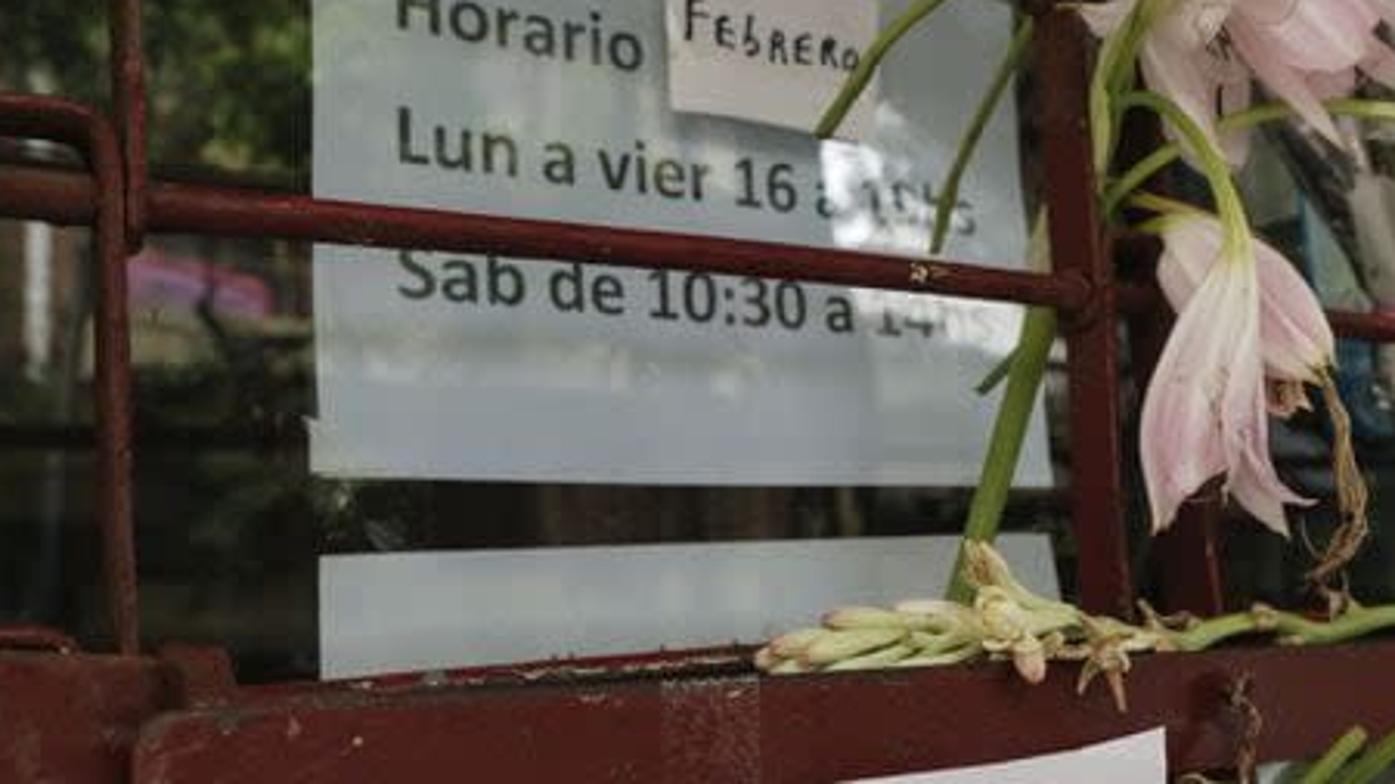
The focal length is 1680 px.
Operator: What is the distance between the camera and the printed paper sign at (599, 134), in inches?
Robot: 21.9 in.
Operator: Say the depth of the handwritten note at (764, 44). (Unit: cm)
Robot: 58.4 cm.
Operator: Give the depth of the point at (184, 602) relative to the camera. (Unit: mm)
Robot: 506 mm.
